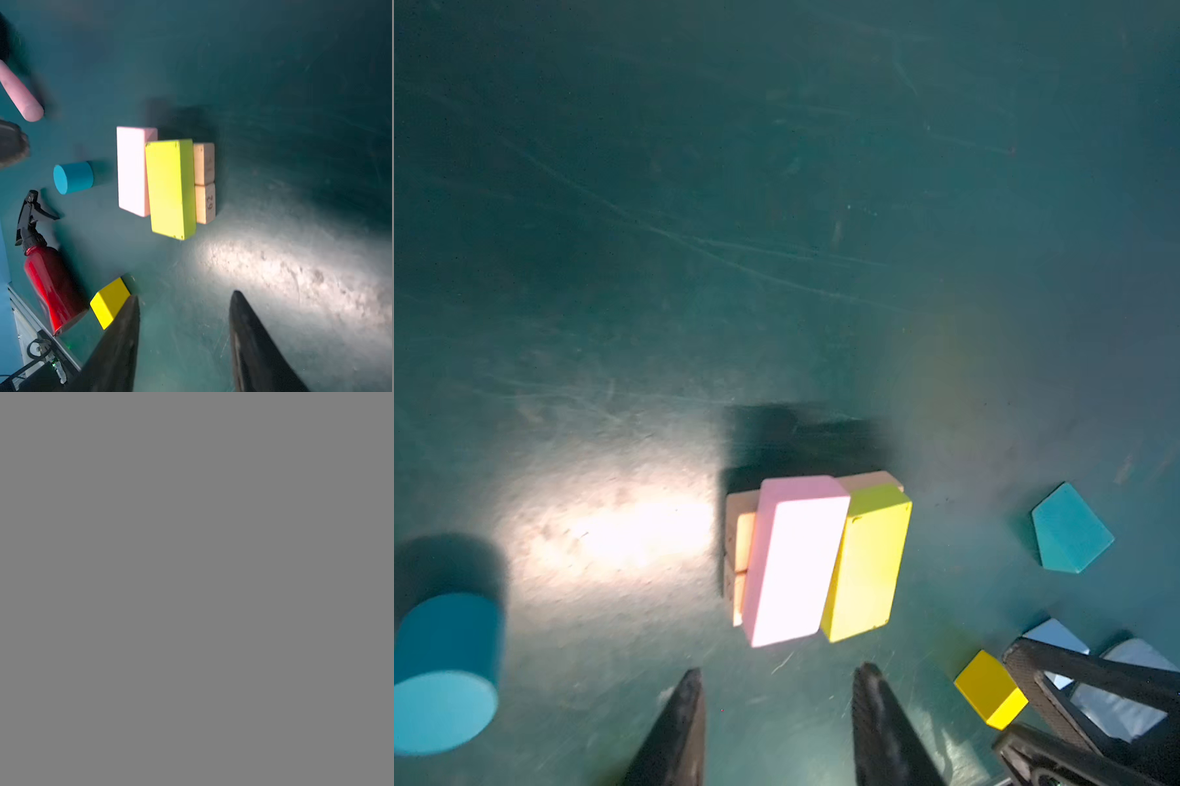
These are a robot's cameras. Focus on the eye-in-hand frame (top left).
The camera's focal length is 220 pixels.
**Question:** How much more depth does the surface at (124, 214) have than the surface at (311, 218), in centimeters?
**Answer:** about 9.4 centimetres

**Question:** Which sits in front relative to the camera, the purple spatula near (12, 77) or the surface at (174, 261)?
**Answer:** the surface at (174, 261)

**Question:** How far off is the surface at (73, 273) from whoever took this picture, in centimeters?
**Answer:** about 32.3 centimetres

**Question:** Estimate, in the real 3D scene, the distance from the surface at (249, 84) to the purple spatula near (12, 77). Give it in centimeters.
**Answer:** about 31.7 centimetres

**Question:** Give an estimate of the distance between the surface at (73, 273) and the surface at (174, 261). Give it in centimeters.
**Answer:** about 21.4 centimetres

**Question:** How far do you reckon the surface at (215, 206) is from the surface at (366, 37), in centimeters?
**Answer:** about 11.3 centimetres

